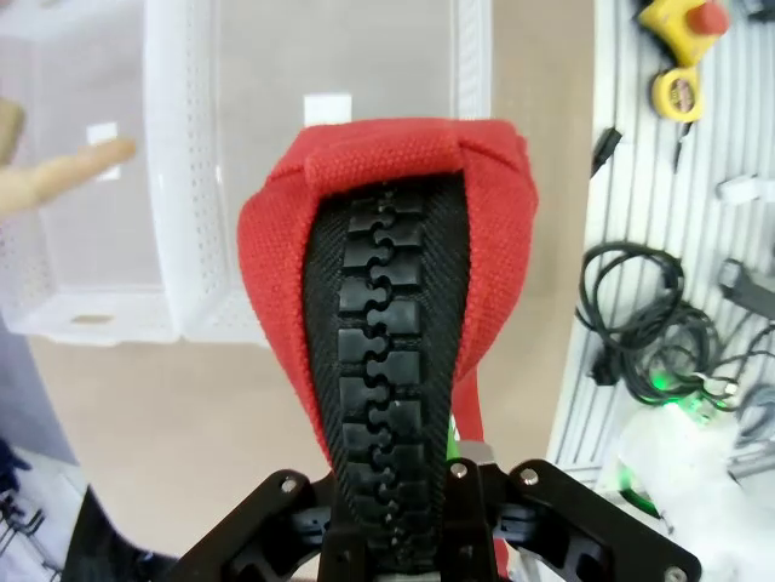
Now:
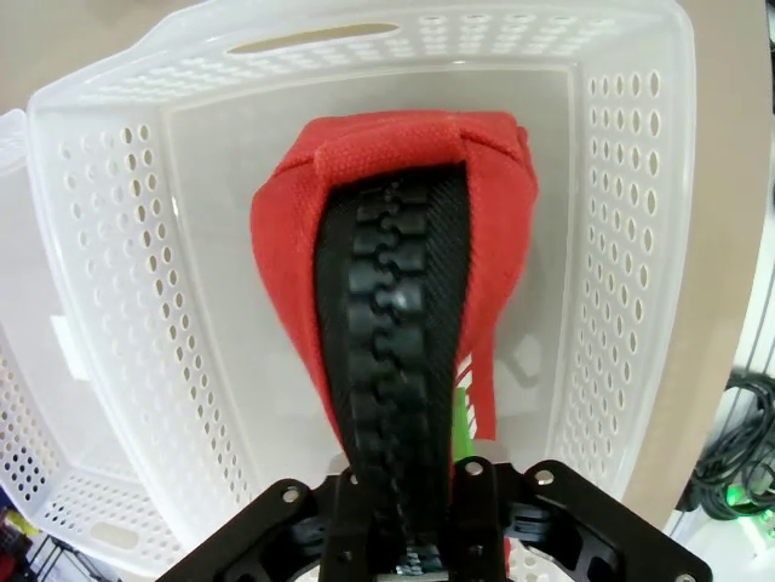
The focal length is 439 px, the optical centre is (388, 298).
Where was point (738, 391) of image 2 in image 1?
[641, 261]
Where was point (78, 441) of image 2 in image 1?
[73, 256]
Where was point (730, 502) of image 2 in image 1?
[657, 386]
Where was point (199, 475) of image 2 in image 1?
[188, 213]
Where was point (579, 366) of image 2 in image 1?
hidden
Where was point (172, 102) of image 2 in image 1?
out of view
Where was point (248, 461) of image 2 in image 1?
[222, 233]
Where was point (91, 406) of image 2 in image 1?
[97, 209]
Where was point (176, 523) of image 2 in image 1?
[165, 235]
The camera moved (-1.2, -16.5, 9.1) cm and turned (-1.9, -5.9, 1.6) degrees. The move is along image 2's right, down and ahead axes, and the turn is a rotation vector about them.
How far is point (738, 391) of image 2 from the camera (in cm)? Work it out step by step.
Same point in image 1: (641, 261)
Lens distortion: too large to triangulate
Estimated depth ~ 35.4 cm
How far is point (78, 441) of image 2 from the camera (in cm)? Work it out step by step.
Same point in image 1: (73, 256)
Lens distortion: too large to triangulate
Estimated depth ~ 28.9 cm
